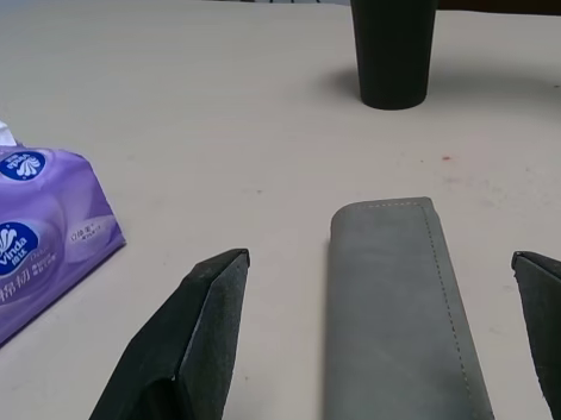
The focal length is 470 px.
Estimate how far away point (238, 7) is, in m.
0.783
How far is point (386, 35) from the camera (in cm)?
36.7
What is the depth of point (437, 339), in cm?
17.7
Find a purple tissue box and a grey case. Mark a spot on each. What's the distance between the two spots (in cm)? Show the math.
Purple tissue box: pixel (35, 221), depth ≈ 22.5 cm
Grey case: pixel (405, 388), depth ≈ 16.3 cm
Offset across the image ≈ 18.1 cm
Depth offset = 22.5 - 16.3 = 6.2 cm
Distance = √(offset across the image² + depth offset²) = √(18.1² + 6.2²) = 19.1 cm
